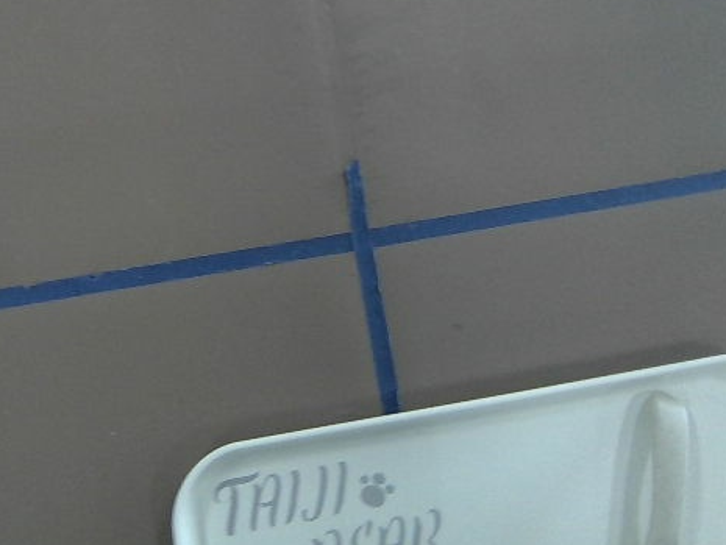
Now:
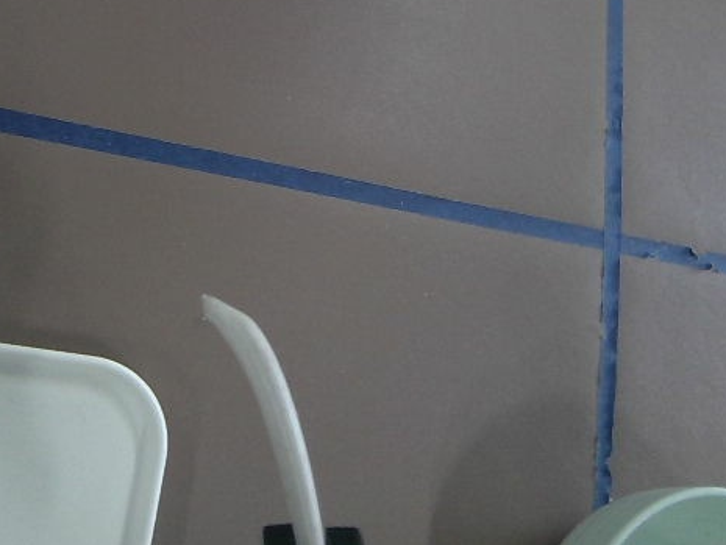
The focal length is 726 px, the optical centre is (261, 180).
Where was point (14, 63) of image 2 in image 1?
[553, 159]
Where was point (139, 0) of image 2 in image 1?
[613, 75]
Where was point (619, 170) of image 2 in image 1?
out of view
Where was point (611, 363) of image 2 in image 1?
out of view
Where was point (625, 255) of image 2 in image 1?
out of view
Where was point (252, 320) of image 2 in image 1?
out of view
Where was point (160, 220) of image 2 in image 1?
[699, 238]
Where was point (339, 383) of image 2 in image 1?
out of view
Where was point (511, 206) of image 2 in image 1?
out of view
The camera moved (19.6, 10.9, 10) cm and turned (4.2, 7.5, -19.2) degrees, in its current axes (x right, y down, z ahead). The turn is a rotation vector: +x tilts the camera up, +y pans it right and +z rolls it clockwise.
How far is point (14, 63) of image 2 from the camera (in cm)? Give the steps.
In image 1: (553, 159)
Lens distortion: small
Without the rotation = (553, 159) rotated by (-4.2, -7.5, 19.2) degrees = (433, 289)
Shift in x = 433 − 14 = 419 px
Pixels from centre = 433 − 261 = 172 px
Depth = (focal length × move right − pixels from centre × move ahead) / shift = (726 × 19.6 − 172 × 10) / 419 = (14229.6 − 1720) / 419 = 12509.6 / 419 = 29.9 cm
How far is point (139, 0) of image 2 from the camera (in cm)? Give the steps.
In image 1: (613, 75)
Lens distortion: small
Without the rotation = (613, 75) rotated by (-4.2, -7.5, 19.2) degrees = (508, 231)
Shift in x = 508 − 139 = 369 px
Pixels from centre = 508 − 261 = 247 px
Depth = (focal length × move right − pixels from centre × move ahead) / shift = (726 × 19.6 − 247 × 10) / 369 = (14229.6 − 2470) / 369 = 11759.6 / 369 = 31.9 cm
